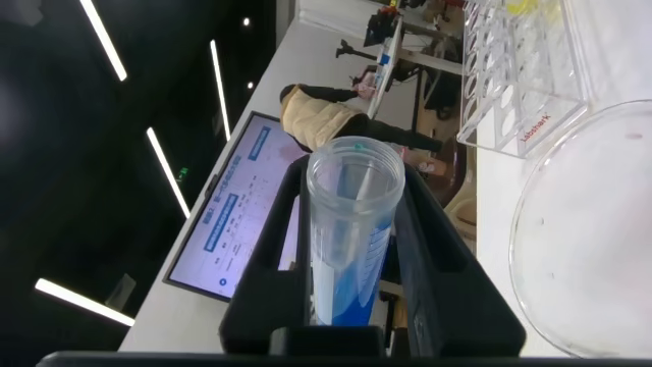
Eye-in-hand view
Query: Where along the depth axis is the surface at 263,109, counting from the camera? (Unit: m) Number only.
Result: 3.9
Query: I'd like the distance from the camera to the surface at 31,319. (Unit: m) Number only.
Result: 3.7
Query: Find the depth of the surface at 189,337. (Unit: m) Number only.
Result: 2.7
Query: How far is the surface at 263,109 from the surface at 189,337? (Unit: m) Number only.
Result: 2.5
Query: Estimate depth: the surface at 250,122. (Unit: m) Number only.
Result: 3.4
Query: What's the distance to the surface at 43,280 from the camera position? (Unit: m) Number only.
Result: 3.8
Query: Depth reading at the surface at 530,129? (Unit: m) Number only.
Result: 0.3
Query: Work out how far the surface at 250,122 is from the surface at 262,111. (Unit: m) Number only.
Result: 0.5
